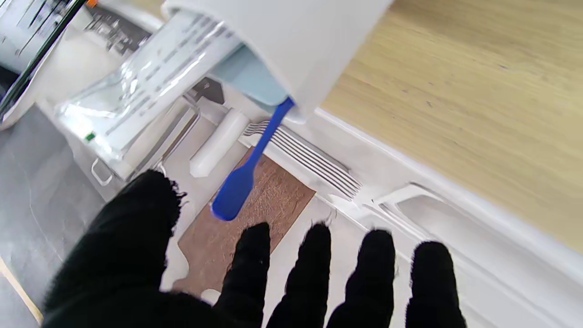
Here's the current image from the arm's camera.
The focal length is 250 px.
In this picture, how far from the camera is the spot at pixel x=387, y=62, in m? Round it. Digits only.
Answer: 0.24
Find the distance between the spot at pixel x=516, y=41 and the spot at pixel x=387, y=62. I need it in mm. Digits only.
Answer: 105
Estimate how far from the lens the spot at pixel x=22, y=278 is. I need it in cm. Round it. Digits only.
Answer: 64
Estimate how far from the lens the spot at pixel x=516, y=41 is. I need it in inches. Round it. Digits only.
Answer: 6
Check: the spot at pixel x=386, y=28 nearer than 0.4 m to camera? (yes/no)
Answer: yes
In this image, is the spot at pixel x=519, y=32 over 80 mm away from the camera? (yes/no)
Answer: yes
